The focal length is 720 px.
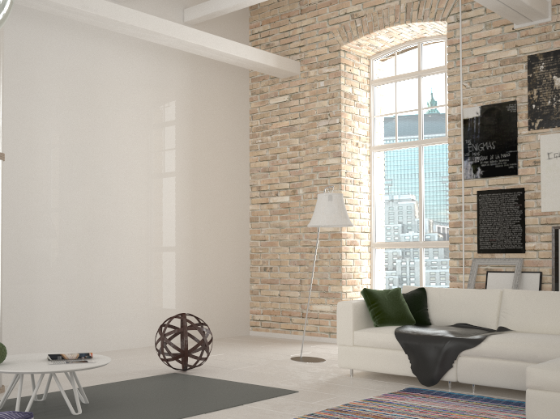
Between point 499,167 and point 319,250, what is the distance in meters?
2.53

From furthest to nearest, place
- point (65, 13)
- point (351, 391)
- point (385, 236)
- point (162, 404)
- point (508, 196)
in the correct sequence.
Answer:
point (385, 236) → point (508, 196) → point (65, 13) → point (351, 391) → point (162, 404)

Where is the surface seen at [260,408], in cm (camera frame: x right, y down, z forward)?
(-14, 140, 502)

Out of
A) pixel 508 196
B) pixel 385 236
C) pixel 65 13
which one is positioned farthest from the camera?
pixel 385 236

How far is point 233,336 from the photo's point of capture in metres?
9.71

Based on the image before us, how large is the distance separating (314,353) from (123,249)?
99.0 inches

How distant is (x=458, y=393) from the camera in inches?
221

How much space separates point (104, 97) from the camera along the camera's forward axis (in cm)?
828

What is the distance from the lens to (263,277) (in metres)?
9.89

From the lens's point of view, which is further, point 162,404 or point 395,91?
point 395,91

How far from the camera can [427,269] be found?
9.09 meters

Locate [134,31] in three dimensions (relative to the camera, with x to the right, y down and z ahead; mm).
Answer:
(-1564, -1901, 7735)

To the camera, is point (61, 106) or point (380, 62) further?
point (380, 62)

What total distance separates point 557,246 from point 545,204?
1.45 feet

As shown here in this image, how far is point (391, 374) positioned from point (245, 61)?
4.34 meters

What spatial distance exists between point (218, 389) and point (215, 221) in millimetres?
4110

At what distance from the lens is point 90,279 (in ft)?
26.2

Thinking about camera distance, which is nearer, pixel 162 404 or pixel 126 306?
pixel 162 404

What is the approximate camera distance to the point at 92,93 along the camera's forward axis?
8.16 m

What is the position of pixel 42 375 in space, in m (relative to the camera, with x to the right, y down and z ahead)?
(-1.59, 1.12, 4.71)

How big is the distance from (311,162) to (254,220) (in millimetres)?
1216

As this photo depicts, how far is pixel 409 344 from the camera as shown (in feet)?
19.7

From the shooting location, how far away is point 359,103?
31.2 ft
